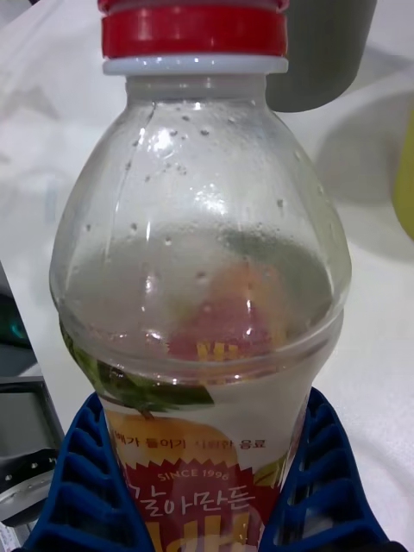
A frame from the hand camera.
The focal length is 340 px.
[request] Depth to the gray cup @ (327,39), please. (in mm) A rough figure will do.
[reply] 352
